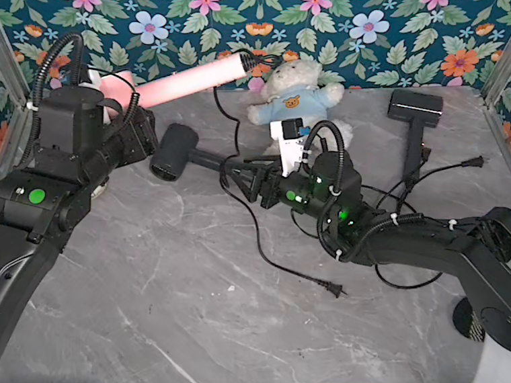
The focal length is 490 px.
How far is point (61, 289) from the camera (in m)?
0.914
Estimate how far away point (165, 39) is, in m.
1.145
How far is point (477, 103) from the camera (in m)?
1.230
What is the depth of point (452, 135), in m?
1.145
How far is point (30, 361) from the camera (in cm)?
83.8
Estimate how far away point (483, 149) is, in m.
1.125
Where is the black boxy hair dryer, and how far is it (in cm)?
(421, 109), 112.2 cm
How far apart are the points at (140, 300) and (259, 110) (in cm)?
48.0
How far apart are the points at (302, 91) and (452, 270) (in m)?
0.641
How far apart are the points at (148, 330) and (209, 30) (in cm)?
64.8
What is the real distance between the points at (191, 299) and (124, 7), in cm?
63.0
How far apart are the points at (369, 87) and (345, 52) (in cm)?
13.1
